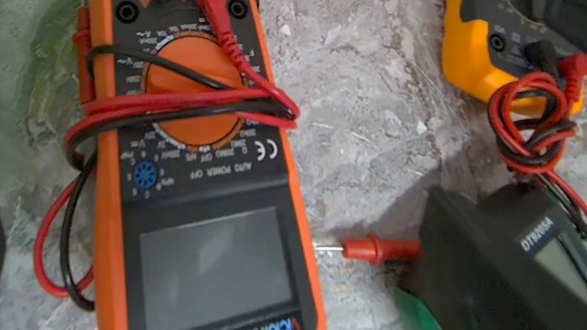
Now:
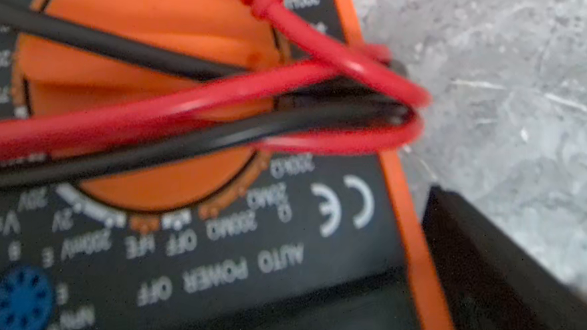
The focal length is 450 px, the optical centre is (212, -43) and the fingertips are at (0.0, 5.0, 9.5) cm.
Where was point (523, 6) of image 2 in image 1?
[344, 89]
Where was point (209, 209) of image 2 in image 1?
[216, 146]
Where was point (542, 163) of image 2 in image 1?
[349, 165]
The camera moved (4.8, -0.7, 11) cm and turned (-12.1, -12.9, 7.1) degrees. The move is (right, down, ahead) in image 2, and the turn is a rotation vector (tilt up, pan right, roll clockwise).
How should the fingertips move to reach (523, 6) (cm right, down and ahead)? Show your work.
Match in image 1: (344, 89)
Lens distortion: small
Without the rotation = (344, 89) rotated by (12.1, 12.9, -7.1) degrees = (468, -26)
Shift in x = 468 - 523 = -55 px
Pixels from centre = 468 - 212 = 256 px
Depth = (focal length * move right - pixels from centre * move ahead) / shift = (450 * 4.8 - 256 * 11) / (-55) = (2160 - 2816) / (-55) = -656 / (-55) = 11.9 cm
Right of the camera = (x - centre x) * depth / focal length = (523 - 212) * 11.9 / 450 = 8.2 cm
Down from the camera = (y - centre y) * depth / focal length = (6 - (-43)) * 11.9 / 450 = 1.3 cm
Offset = (right, down, depth) - fingertips = (8.2, 1.3, 11.9) - (0.0, 5.0, 9.5) = (8.2, -3.7, 2.4) cm
Is that point where the fingertips would close? no
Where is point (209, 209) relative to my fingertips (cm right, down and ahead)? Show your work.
Match in image 1: (216, 146)
Lens distortion: small, but non-square pixels can throw off triangulation
Depth by eye: about 6.5 cm
Right of the camera: about 0.0 cm
Down from the camera: about 3.4 cm
Offset = (right, down, depth) - fingertips = (0.0, 3.4, 6.5) - (0.0, 5.0, 9.5) = (0.0, -1.6, -3.0) cm
Is that point where the fingertips would close? no
